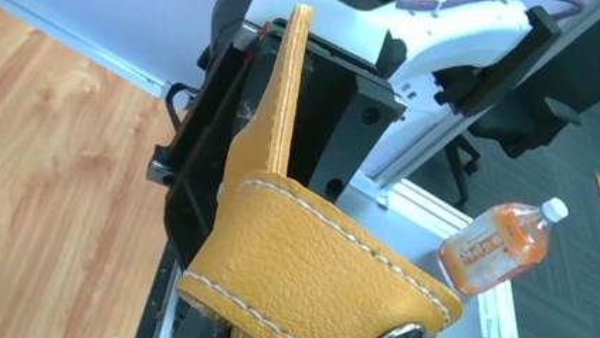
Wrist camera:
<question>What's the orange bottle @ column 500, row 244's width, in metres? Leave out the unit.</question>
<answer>0.099</answer>
